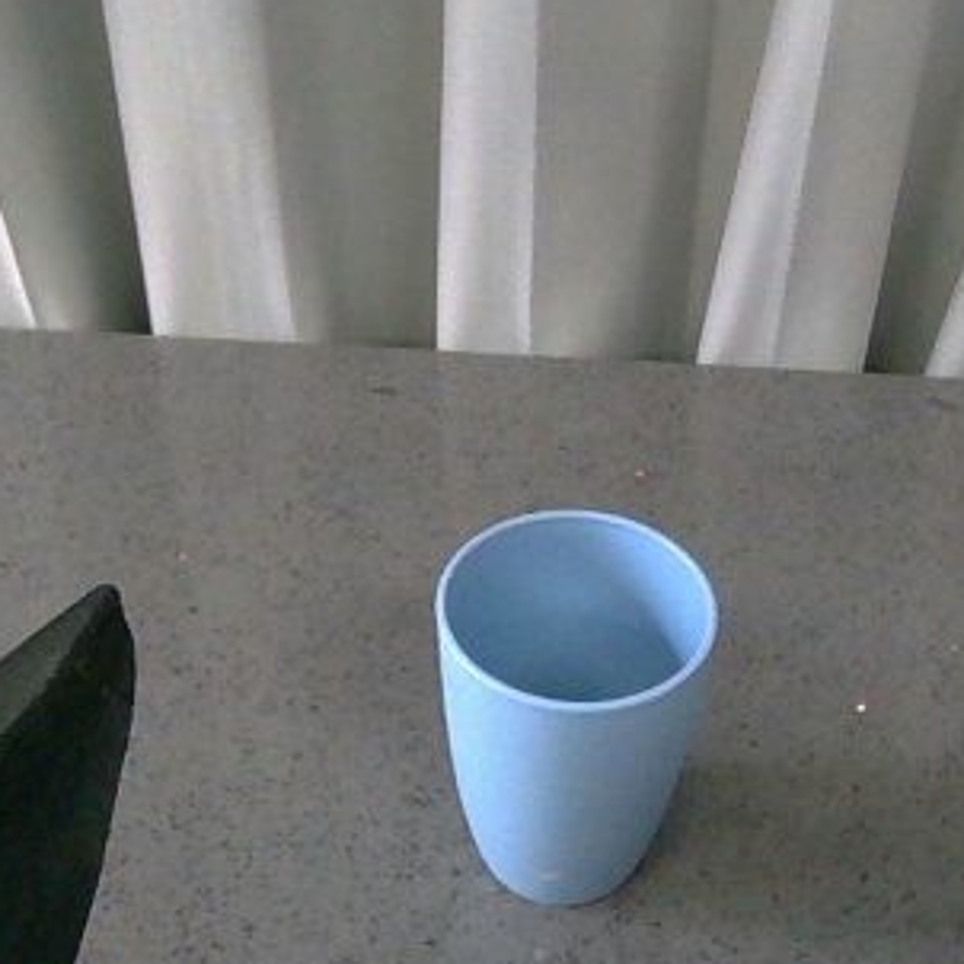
* **longest extent of the blue cup at (572, 617):** 11.8 centimeters
* **the blue cup at (572, 617) depth value:** 40.3 centimeters
* **the blue cup at (572, 617) width estimate:** 6.9 centimeters
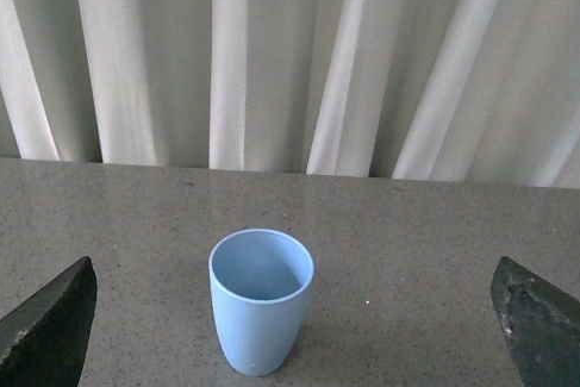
* **the blue cup at (260, 268) depth value:** 40.2 centimeters
